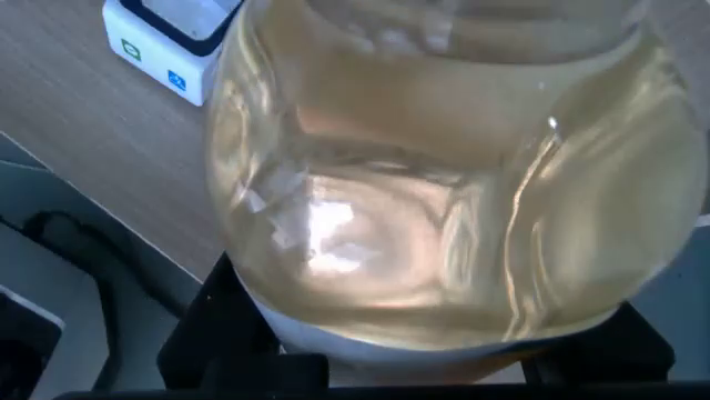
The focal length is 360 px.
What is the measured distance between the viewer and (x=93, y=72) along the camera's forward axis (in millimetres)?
356

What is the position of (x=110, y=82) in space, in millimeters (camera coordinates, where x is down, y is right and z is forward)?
(-116, -244, 358)

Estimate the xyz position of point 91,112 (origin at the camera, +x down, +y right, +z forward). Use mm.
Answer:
(-83, -255, 347)

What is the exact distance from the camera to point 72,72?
13.79 inches

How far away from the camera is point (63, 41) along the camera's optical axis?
35.5 centimetres

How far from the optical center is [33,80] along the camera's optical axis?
1.107 ft

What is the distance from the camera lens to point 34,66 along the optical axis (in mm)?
341

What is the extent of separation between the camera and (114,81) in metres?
0.360

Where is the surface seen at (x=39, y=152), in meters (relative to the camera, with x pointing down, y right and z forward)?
(-0.042, -0.286, 0.324)

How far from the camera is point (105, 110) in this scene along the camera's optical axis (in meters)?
0.351

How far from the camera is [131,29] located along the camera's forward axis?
1.063 feet

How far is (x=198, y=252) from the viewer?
1.132 feet
